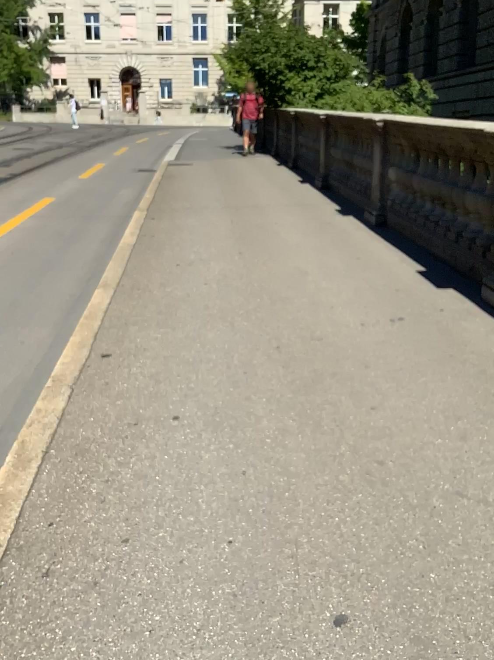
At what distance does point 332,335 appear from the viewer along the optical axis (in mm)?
4054

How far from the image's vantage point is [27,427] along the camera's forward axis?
299 centimetres

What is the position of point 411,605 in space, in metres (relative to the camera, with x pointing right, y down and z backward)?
(0.45, 0.74, -1.95)

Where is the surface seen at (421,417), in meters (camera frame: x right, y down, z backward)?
(0.74, 0.37, -3.03)

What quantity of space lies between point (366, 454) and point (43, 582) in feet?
4.18

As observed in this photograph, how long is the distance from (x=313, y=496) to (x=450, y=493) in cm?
47

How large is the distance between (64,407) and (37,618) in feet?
4.47

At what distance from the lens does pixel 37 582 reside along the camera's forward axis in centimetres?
207

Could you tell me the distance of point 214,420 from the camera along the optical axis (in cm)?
305

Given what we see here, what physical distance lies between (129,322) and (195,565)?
93.1 inches

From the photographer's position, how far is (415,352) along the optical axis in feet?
12.4

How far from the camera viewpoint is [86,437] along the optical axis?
9.57 feet

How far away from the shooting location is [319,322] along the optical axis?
4265mm

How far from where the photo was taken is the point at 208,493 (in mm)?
2507

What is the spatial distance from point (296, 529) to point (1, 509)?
3.32 feet

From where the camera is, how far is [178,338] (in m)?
4.02

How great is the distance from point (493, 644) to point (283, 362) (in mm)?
2017

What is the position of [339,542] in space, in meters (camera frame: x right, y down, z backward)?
(0.29, 0.66, -2.22)
